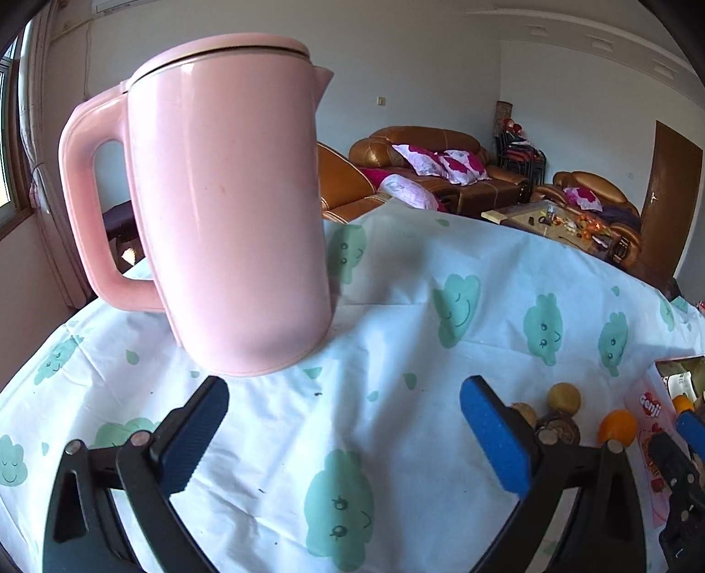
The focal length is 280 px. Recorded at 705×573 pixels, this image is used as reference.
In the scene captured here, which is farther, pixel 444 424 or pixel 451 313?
pixel 451 313

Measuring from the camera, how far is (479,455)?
13.3cm

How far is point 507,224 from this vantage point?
4.496 feet

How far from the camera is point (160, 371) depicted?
17.6 cm

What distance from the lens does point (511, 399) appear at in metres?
0.166

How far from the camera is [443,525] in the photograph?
0.100m

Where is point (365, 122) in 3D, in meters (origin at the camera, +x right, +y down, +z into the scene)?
(0.138, -1.556, 2.334)

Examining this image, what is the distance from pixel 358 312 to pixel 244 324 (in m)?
0.097

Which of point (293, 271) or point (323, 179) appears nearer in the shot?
point (293, 271)

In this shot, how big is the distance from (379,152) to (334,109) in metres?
0.575

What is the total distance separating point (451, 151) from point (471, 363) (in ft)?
9.782

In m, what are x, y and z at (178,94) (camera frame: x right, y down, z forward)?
(-0.082, -0.094, 0.092)

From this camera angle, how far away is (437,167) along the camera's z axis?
2096 mm

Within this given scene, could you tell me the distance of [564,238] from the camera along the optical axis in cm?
130.7

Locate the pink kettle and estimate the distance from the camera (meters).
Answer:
[228,206], 0.130 meters

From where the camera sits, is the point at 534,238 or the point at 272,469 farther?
the point at 534,238

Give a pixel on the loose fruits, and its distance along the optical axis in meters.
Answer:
[563,397], 0.144 meters

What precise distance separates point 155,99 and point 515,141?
4281 mm

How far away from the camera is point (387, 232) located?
0.804ft
